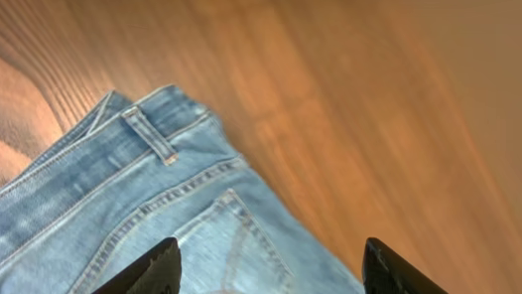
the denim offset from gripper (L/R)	Left: 120 mm
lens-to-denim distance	293 mm
